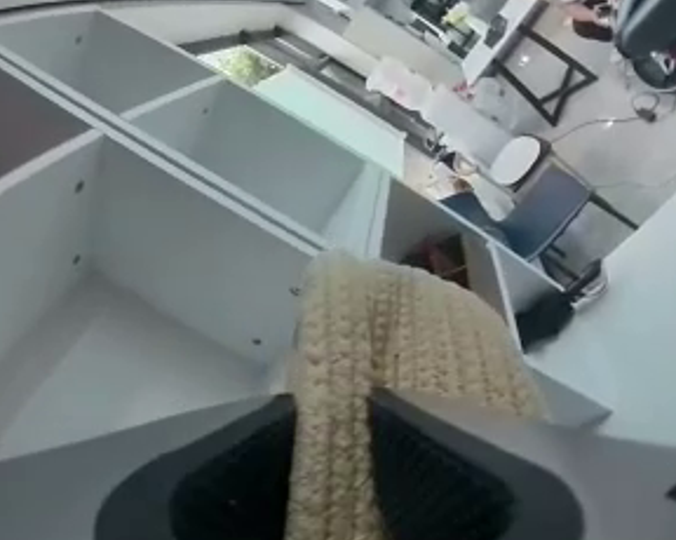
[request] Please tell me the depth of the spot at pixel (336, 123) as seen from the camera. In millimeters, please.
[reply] The camera is 2442 mm from the spot at pixel (336, 123).
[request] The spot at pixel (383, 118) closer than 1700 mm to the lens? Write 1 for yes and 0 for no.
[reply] 0
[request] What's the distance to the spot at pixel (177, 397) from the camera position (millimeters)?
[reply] Somewhere near 439 mm.
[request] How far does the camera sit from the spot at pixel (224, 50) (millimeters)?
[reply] Somewhere near 2422 mm.
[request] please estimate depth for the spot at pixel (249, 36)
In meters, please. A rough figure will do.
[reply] Looks like 2.82 m.
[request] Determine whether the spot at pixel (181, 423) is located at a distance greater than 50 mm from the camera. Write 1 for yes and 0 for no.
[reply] 1
